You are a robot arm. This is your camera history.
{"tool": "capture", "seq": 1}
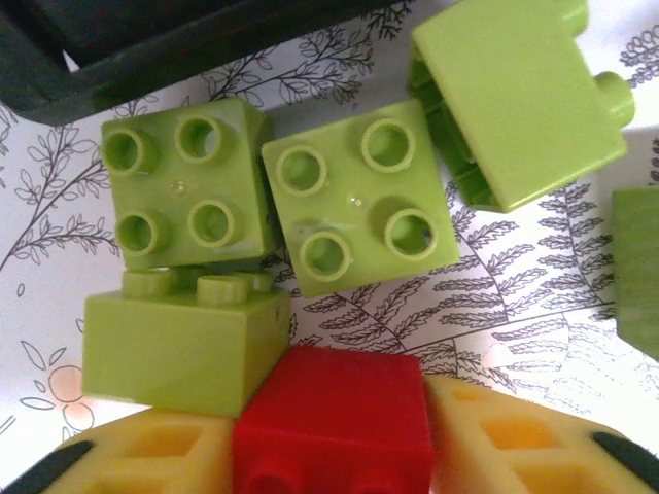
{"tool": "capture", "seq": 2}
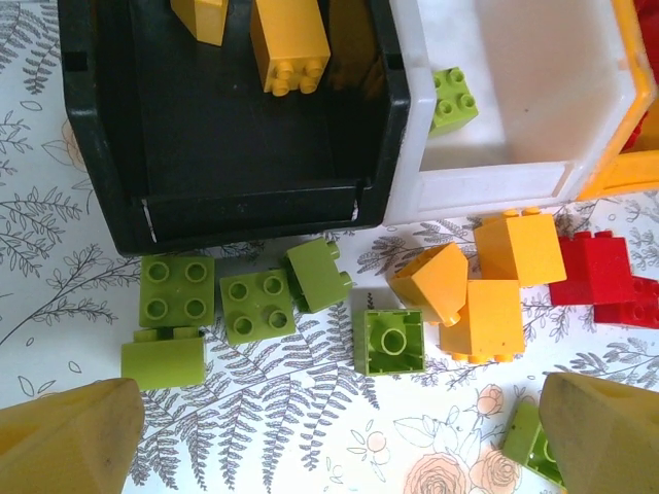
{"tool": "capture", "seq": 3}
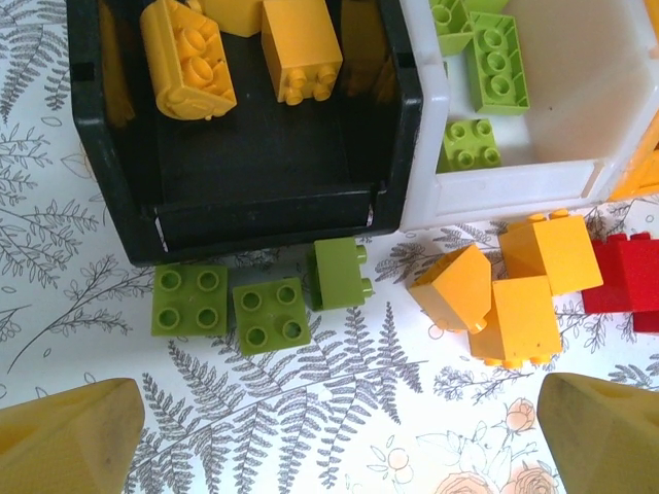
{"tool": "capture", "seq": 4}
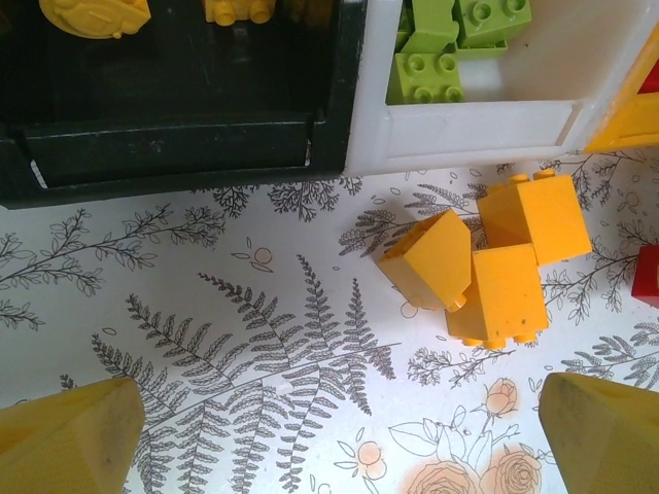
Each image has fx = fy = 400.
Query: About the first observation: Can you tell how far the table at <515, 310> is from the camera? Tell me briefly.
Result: 92 mm from the camera.
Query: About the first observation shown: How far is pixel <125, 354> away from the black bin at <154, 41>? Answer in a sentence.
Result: That's roughly 54 mm.
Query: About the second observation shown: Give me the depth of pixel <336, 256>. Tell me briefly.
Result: Close to 194 mm.
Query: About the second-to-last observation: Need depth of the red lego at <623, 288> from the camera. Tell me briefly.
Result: 211 mm.
